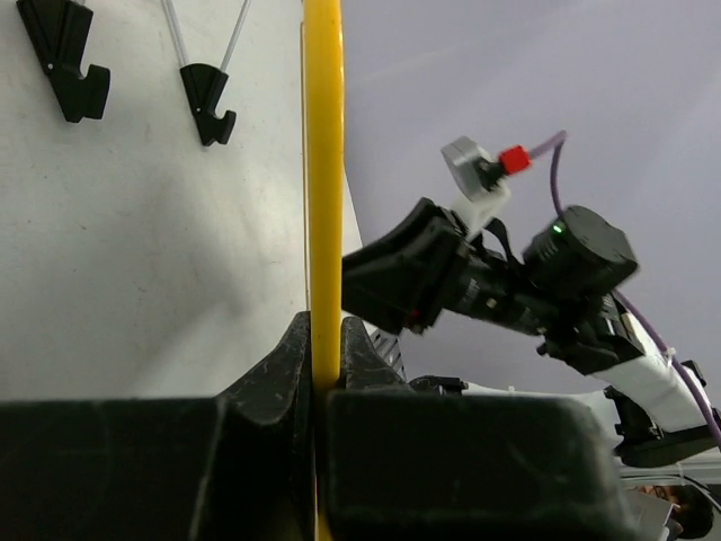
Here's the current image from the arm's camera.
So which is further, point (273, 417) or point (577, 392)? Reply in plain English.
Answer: The farther one is point (577, 392).
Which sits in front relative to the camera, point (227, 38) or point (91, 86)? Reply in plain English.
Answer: Point (91, 86) is the nearer one.
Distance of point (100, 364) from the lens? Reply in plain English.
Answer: About 263 millimetres from the camera.
